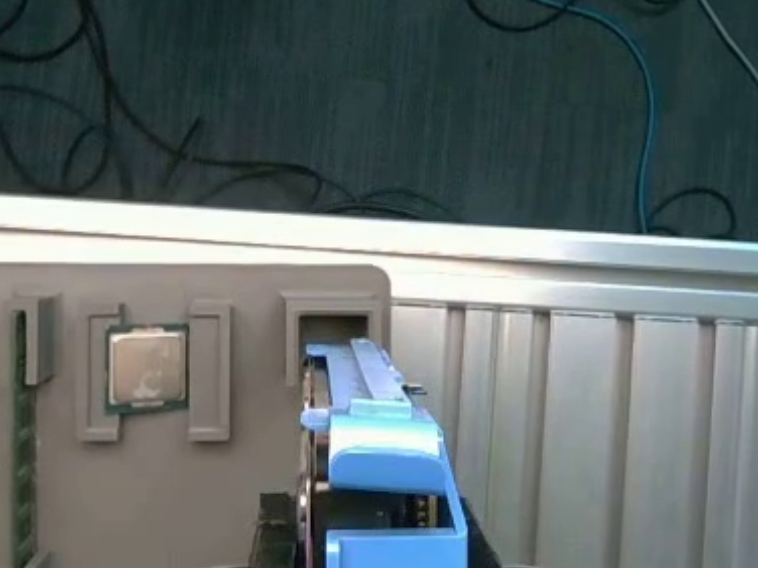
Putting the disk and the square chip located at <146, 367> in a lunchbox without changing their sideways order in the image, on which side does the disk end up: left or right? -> Right
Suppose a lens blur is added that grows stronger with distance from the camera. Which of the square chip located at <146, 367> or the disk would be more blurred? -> The square chip
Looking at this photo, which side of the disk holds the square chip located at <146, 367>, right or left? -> Left
